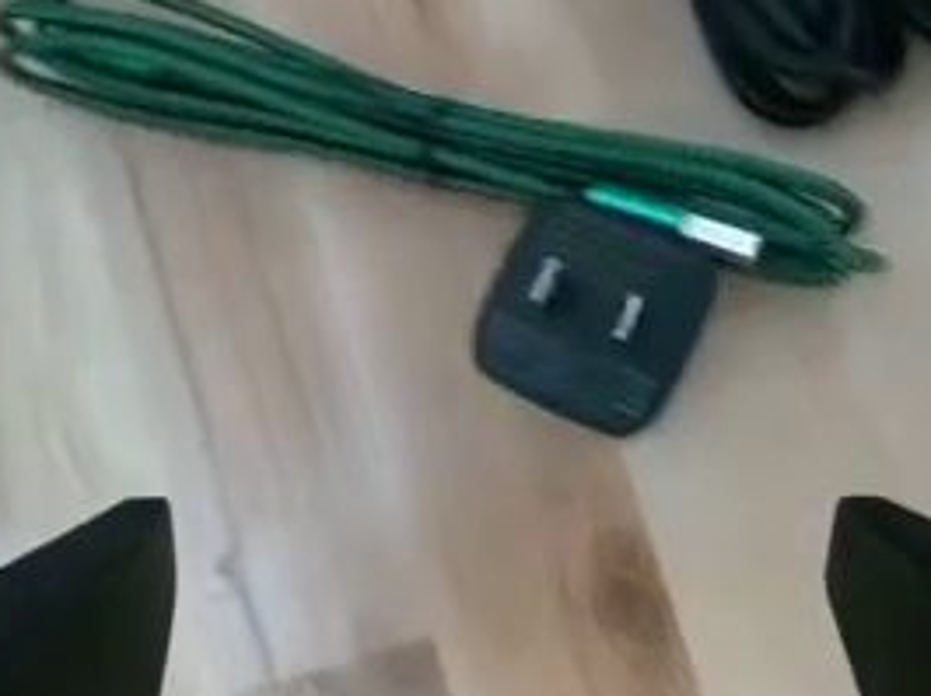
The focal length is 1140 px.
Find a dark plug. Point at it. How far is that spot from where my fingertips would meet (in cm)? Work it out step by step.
Where the fingertips would meet: at (514, 552), depth ≈ 11.0 cm
Dark plug: at (596, 316), depth ≈ 17.4 cm
Ahead = object depth - fingertip depth = 17.4 - 11.0 = 6.4 cm
Right of the fingertips ≈ 1.9 cm
Down from the fingertips ≈ -2.5 cm
Distance = √(ahead² + right² + down²) = √(6.4² + 1.9² + (-2.5)²) = 7.1 cm
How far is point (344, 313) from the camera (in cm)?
22.2
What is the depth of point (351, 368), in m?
0.221
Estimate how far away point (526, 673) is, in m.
0.209
